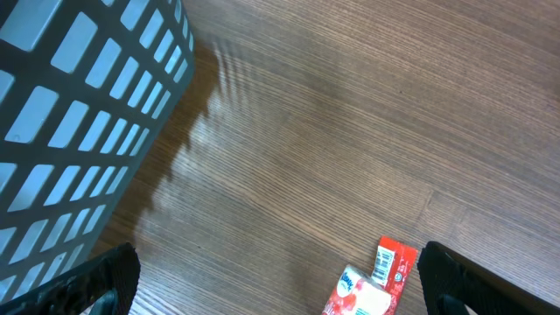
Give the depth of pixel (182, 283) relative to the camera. That's 275 millimeters.
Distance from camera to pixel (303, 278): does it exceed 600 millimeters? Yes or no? No.
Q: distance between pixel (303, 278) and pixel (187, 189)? About 144 millimeters.
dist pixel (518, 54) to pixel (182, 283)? That's roughly 417 millimeters.
